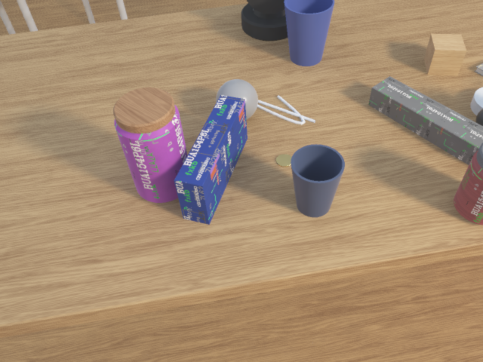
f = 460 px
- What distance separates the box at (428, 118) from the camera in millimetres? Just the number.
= 681
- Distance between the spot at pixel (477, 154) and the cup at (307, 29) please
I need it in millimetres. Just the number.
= 365
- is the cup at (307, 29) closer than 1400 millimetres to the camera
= Yes.
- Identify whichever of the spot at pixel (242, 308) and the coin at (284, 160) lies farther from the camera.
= spot at pixel (242, 308)
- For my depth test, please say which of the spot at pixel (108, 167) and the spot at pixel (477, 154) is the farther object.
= spot at pixel (108, 167)
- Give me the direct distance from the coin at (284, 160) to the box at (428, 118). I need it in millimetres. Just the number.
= 222
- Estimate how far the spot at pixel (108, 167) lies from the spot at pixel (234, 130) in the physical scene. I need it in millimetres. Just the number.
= 208
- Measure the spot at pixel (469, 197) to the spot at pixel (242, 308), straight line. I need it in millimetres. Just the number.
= 835
